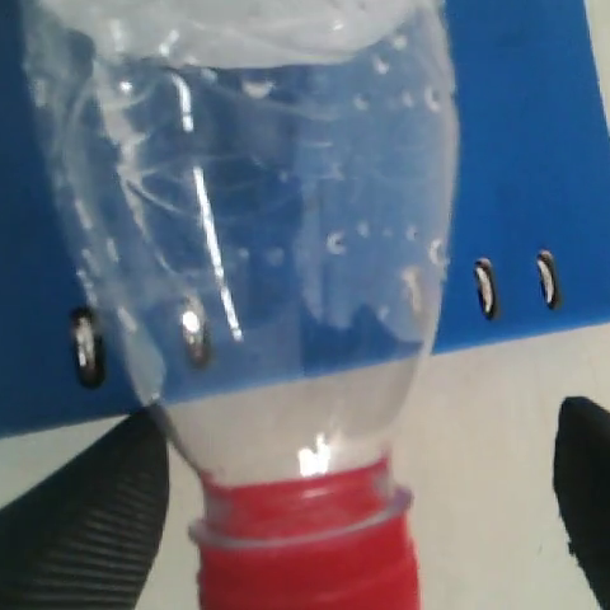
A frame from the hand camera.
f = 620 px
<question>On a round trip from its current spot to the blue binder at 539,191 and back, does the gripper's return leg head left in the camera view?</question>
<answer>Yes</answer>
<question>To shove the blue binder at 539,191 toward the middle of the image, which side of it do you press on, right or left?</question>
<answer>Right</answer>
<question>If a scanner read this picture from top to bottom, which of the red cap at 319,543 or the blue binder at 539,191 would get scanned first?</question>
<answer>The blue binder</answer>
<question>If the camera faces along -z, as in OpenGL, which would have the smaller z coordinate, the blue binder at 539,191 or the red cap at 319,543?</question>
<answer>The blue binder</answer>
